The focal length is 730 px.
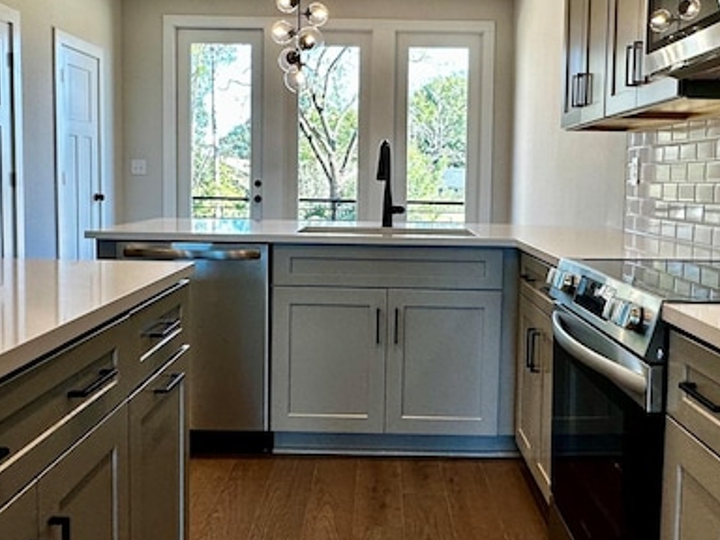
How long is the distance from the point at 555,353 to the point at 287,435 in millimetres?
1363

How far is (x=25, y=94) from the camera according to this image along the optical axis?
4311 millimetres

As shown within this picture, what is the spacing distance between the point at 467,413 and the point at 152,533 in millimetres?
1581

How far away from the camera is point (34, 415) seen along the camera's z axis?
1.07 m

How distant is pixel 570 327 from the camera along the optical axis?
6.11 feet

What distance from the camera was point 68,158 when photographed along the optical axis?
16.2 feet

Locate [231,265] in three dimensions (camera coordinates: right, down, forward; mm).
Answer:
(-501, -22, 2910)

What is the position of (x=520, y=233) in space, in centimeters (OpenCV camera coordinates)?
(68, -16, 308)

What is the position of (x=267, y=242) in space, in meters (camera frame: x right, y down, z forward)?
(-0.36, -0.11, 2.87)

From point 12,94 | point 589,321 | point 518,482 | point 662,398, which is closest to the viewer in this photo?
point 662,398

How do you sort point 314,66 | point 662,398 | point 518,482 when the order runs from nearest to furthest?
point 662,398 < point 518,482 < point 314,66

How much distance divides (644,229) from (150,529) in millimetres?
2045

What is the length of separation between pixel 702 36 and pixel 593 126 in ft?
3.84

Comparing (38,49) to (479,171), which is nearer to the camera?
(38,49)

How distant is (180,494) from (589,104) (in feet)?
6.07

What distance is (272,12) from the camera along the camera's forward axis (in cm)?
566

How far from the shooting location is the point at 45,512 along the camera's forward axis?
1.11 metres

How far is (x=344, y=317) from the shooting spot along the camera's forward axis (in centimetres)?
291

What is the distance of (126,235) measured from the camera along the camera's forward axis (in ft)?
9.34

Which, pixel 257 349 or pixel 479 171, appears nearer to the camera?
pixel 257 349

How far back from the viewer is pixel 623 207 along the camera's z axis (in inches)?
119

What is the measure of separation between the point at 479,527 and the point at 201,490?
99cm
